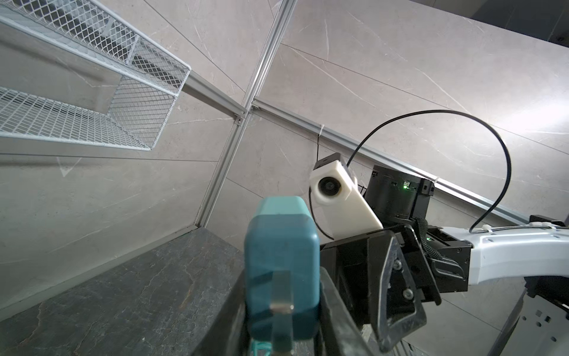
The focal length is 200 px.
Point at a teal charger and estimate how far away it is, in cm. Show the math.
Pixel: (281, 239)
Endpoints: (245, 269), (319, 267)
Apparent size = √((319 - 245)² + (269 - 267)²) = 74 px
Actual size ≈ 2.6 cm
Depth = focal length × actual size / apparent size = 200 × 2.6 / 74 = 7.0 cm
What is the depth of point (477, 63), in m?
0.60
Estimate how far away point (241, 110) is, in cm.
68.2
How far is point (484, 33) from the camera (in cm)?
59.7
